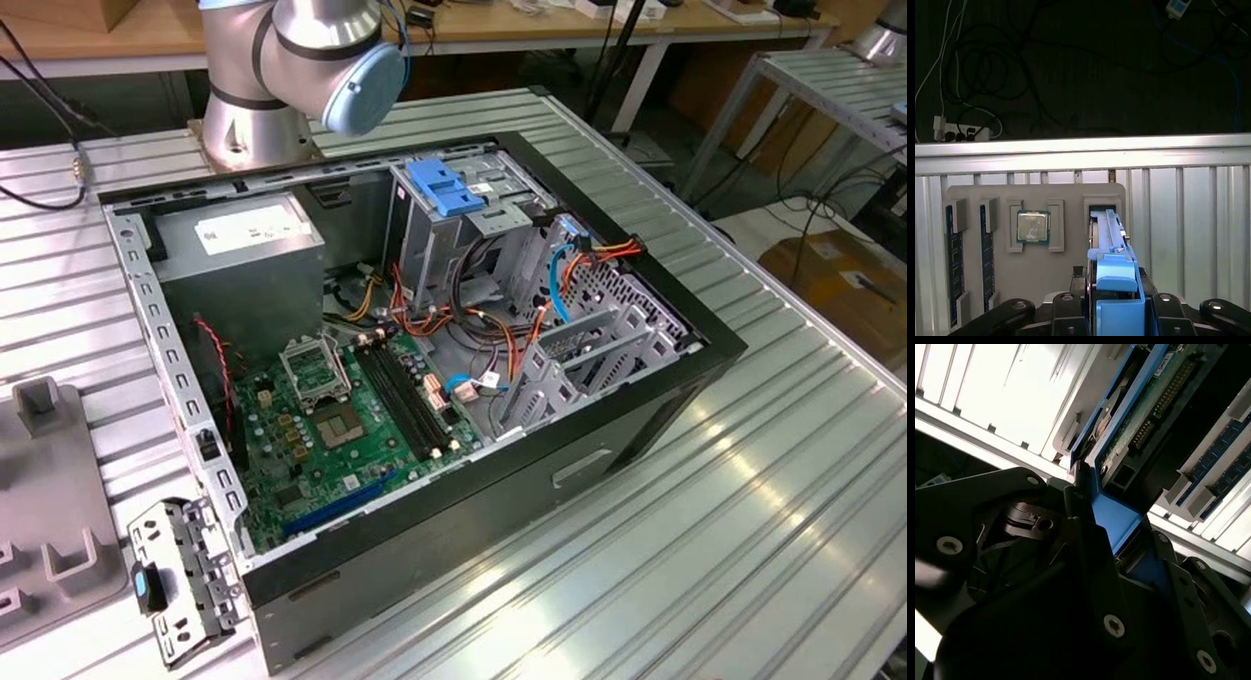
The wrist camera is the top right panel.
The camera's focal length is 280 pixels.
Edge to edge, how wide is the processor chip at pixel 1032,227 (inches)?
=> About 1.4 in across.
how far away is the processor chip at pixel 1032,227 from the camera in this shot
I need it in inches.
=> The camera is 12.2 in from the processor chip at pixel 1032,227.
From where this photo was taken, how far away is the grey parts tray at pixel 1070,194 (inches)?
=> Roughly 12.6 in from the viewpoint.
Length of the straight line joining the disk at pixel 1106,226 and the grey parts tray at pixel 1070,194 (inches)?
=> About 4.9 in apart.
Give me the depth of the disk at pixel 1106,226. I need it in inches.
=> That's 8.0 in.
